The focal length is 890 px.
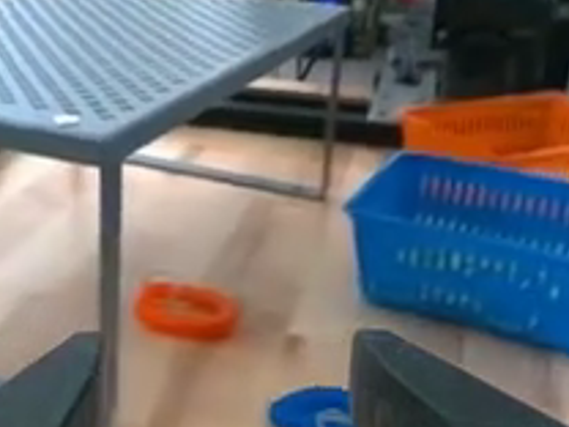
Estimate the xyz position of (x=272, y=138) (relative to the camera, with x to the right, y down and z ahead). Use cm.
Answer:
(-1.3, -6.4, 75.8)

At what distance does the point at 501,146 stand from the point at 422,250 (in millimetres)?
249

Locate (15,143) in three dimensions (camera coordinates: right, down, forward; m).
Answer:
(-0.106, -0.027, 0.336)

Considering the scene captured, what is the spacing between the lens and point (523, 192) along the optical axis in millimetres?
553

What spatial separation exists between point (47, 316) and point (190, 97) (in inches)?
6.19

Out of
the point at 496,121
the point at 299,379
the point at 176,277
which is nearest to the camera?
the point at 299,379

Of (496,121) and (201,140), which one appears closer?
(496,121)

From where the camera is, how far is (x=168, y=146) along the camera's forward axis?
729 mm

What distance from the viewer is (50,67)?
0.418 m

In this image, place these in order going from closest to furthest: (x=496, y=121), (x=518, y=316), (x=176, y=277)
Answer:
(x=518, y=316) → (x=176, y=277) → (x=496, y=121)

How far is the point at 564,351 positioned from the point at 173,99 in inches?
9.57

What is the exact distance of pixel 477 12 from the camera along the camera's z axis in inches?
27.77

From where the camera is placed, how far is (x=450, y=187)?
56.8cm

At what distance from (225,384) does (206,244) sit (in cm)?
15.5

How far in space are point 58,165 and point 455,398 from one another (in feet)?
1.992

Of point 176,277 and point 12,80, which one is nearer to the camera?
point 12,80

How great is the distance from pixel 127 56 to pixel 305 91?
0.401 metres

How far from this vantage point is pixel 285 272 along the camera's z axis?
0.535 meters

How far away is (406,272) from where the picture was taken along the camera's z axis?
48.6 cm

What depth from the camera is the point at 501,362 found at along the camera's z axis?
463mm

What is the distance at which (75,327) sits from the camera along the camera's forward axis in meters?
0.457

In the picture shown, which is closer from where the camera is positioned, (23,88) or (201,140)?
(23,88)

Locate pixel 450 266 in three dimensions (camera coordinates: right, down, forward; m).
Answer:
(0.083, 0.027, 0.475)
